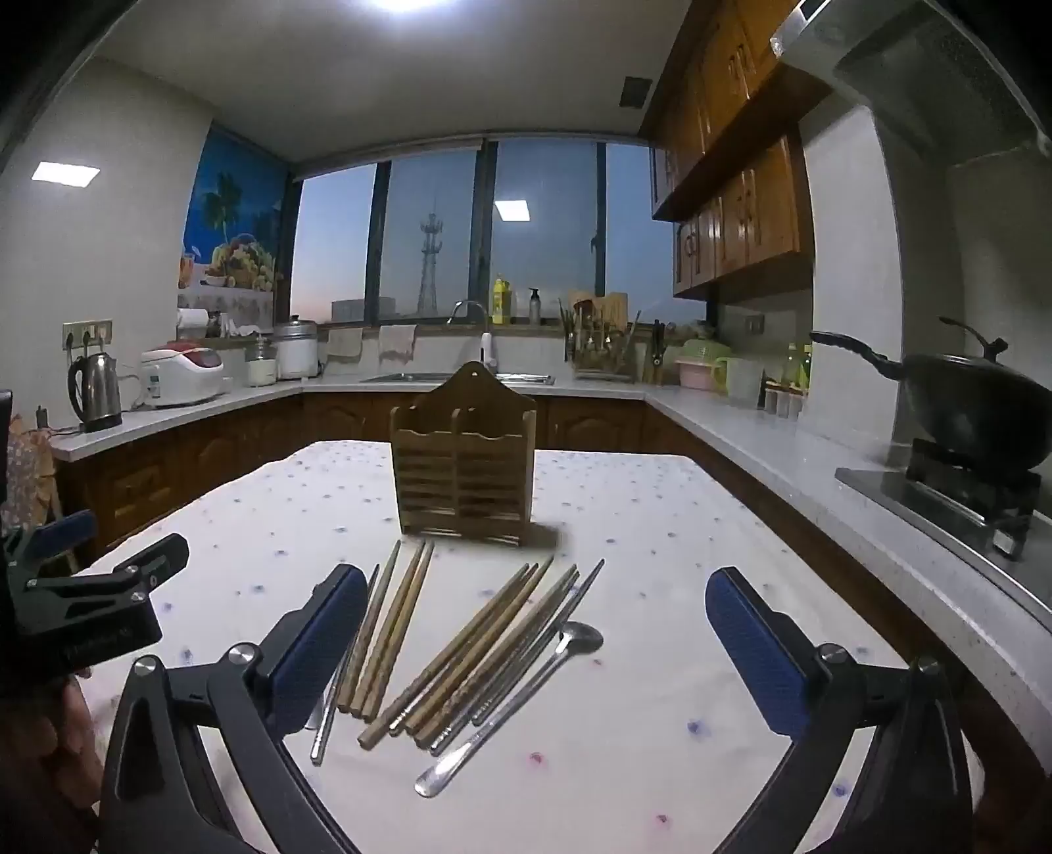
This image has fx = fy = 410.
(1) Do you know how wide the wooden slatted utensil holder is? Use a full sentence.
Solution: The breadth of the wooden slatted utensil holder is about 149 mm.
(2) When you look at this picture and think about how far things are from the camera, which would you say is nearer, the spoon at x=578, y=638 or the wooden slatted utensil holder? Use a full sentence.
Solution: The nearer to the camera, of the spoon at x=578, y=638 and the wooden slatted utensil holder, is the spoon.
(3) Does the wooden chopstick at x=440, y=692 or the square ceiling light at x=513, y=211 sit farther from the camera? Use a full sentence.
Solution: Between the square ceiling light at x=513, y=211 and the wooden chopstick at x=440, y=692, the one that lies farther from the camera is the square ceiling light.
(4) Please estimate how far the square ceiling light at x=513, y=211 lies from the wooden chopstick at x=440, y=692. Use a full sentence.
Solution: Measured in 3D, the distance from the square ceiling light at x=513, y=211 to the wooden chopstick at x=440, y=692 is 2312 mm.
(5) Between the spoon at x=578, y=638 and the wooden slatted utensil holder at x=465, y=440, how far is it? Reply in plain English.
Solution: Straight-line distance, the wooden slatted utensil holder at x=465, y=440 to the spoon at x=578, y=638: 216 mm.
